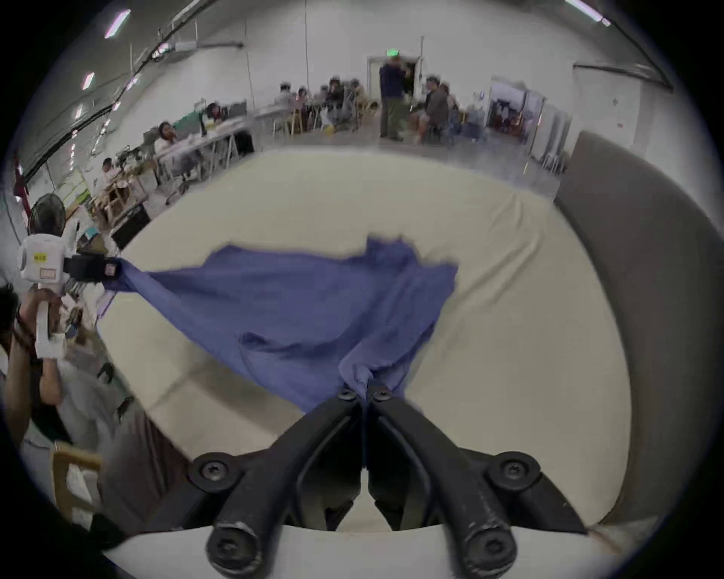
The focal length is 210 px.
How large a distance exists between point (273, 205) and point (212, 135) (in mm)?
966

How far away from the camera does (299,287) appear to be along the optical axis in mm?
404

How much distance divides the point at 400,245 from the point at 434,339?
0.760 feet

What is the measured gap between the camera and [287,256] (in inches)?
18.06

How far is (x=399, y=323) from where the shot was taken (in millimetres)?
349

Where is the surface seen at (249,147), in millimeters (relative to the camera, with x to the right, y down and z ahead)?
(-1577, -2001, 2301)

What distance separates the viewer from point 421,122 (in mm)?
2827

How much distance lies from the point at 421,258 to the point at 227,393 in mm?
485

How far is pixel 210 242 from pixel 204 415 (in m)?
0.504

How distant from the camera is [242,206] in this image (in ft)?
2.227

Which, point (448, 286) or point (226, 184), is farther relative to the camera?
point (226, 184)

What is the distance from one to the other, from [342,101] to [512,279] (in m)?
4.692

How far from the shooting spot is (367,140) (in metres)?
3.117

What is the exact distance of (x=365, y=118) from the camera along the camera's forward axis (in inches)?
178.96

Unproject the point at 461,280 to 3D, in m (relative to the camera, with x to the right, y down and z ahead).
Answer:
(0.223, -0.022, 0.448)

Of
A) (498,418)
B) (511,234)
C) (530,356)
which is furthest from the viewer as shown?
(511,234)

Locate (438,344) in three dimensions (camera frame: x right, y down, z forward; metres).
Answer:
(0.134, 0.096, 0.352)

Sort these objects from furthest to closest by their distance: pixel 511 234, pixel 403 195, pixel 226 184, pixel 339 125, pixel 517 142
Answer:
pixel 517 142 → pixel 339 125 → pixel 226 184 → pixel 403 195 → pixel 511 234

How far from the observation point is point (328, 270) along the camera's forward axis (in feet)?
1.415

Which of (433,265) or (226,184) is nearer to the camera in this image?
(433,265)

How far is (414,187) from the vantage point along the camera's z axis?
2.453 feet

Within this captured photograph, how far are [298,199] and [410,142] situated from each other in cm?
350.8

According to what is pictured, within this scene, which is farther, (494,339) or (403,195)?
(403,195)
